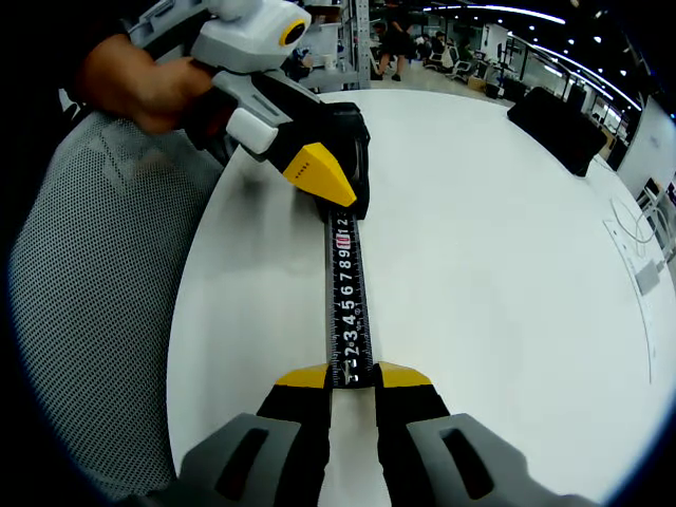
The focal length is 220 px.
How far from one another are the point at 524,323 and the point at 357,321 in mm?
129

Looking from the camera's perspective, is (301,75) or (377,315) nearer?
(377,315)

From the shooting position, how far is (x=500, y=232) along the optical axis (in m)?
0.17

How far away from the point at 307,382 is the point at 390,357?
0.201ft

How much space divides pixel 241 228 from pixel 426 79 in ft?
15.24

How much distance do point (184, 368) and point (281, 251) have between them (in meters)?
0.13

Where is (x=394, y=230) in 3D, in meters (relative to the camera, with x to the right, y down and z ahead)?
(0.039, -0.023, 0.178)

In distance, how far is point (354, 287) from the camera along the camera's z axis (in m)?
0.14

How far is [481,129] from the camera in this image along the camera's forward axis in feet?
0.96

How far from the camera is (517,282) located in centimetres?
14.4

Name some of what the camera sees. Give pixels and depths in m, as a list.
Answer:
- case [350, 136]: 0.138 m
- numbered blade [348, 286]: 0.138 m

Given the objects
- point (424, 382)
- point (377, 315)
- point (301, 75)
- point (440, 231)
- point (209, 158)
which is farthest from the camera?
point (301, 75)

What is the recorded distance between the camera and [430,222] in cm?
18.1

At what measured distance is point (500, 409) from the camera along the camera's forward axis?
0.10m

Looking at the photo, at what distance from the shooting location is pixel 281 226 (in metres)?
0.19

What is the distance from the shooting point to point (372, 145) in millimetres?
254

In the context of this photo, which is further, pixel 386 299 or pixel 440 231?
pixel 440 231

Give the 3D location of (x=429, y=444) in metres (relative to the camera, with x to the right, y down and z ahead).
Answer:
(0.023, 0.052, 0.044)
